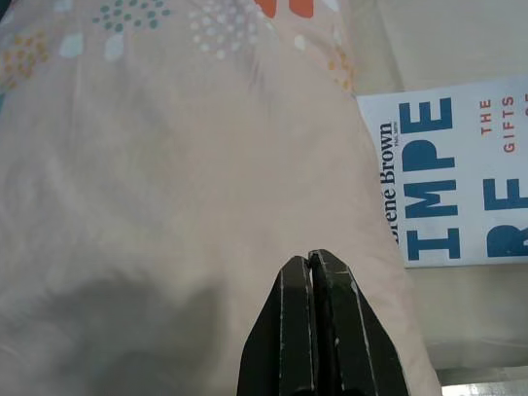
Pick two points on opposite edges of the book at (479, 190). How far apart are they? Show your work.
Physical span ≈ 14.6 cm
Edge pixels: (474, 83), (483, 263)
Apparent span = √((483 - 474)² + (263 - 83)²) = 180 px
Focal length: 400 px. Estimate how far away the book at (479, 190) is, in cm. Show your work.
Distance from the camera = focal length × physical span / apparent span = 400 × 14.6 / 180 = 32.4 cm
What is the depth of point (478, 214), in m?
0.32
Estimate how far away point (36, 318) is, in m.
0.23
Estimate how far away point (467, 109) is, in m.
0.32
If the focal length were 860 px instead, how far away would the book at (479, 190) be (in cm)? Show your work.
Distance from the camera = focal length × physical span / apparent span = 860 × 14.6 / 180 = 69.8 cm
